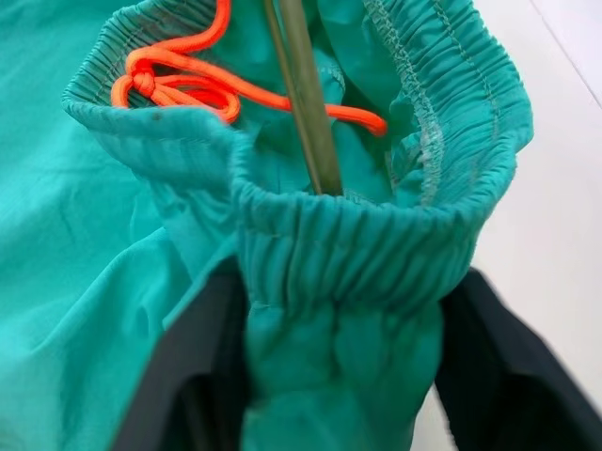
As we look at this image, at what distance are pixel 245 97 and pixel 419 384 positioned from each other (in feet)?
0.334

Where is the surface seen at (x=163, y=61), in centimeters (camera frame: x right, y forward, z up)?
(-4.2, 11.7, 5.2)

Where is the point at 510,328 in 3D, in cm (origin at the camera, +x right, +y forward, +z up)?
(3.6, 6.2, -1.7)

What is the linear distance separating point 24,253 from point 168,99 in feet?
0.269

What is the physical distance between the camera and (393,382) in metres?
0.065

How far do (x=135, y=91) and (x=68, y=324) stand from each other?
0.254 feet

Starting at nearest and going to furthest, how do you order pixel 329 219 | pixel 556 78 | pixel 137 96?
pixel 329 219 → pixel 137 96 → pixel 556 78

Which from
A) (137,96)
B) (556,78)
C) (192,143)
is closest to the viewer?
(192,143)

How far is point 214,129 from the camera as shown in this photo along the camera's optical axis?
0.072 meters

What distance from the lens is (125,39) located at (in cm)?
11.7

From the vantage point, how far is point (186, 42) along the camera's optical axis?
11.9 cm

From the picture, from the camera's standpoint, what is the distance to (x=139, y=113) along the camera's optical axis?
0.082 metres

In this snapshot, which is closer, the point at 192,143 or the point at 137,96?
the point at 192,143

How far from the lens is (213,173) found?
8.0 centimetres

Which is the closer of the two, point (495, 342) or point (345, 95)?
point (495, 342)

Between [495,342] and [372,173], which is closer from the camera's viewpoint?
[495,342]

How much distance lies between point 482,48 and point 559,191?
0.199 m

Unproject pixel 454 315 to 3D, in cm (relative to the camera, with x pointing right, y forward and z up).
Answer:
(2.9, 6.8, -1.7)

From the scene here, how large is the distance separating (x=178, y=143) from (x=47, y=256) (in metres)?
0.092

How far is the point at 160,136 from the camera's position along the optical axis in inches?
3.27

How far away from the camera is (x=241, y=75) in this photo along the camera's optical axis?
0.129 meters

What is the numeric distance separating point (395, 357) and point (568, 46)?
0.306 metres

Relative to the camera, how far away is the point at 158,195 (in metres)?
0.101
